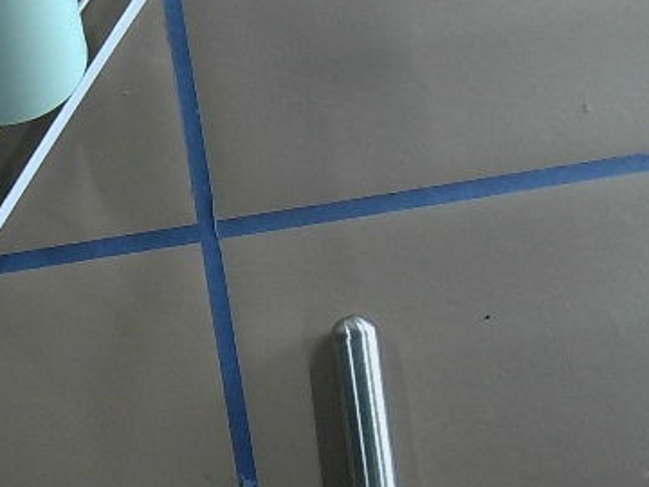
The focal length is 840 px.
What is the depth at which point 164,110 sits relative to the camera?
43.6cm

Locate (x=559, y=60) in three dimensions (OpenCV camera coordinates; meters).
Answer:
(0.122, -0.095, 0.459)

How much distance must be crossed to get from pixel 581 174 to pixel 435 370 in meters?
0.13

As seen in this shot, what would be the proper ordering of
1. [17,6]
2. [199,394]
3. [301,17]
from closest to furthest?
[17,6], [199,394], [301,17]

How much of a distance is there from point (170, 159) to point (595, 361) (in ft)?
0.80

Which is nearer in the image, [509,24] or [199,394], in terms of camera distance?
[199,394]

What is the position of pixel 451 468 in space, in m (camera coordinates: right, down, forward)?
(0.065, 0.115, 0.430)

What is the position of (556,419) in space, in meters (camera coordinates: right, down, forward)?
(0.118, 0.090, 0.438)

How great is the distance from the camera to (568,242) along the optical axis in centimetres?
44.9

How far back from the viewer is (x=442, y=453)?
1.411 ft

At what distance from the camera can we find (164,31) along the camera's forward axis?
441 mm

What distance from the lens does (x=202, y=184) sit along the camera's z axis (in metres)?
0.43

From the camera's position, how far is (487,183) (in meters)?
0.45

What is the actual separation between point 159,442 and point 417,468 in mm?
132

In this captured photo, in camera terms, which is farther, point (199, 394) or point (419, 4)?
point (419, 4)

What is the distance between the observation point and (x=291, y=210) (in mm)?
437

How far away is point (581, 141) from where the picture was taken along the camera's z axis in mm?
455

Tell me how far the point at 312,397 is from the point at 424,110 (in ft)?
0.52

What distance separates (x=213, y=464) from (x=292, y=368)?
6.3 centimetres

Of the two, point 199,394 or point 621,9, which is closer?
point 199,394

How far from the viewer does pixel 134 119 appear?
17.10 inches

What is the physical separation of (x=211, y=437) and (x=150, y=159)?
0.482ft

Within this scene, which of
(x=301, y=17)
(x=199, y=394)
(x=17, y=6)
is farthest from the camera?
(x=301, y=17)
